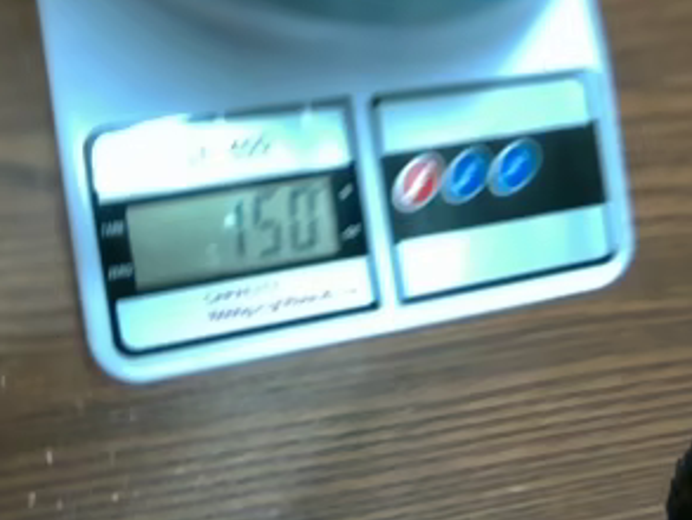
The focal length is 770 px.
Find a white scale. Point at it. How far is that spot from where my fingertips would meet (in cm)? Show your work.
Where the fingertips would meet: at (313, 470), depth ~ 9.5 cm
White scale: at (348, 183), depth ~ 20.1 cm
Forward = object depth - fingertip depth = 20.1 - 9.5 = 10.6 cm
Right of the fingertips ~ 0.8 cm
Down from the fingertips ~ -3.8 cm
Distance = sqrt(forward**2 + right**2 + down**2) = sqrt(10.6**2 + 0.8**2 + (-3.8)**2) = 11.3 cm
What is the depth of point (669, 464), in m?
0.230
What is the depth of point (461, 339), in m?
0.222
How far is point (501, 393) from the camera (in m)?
0.222
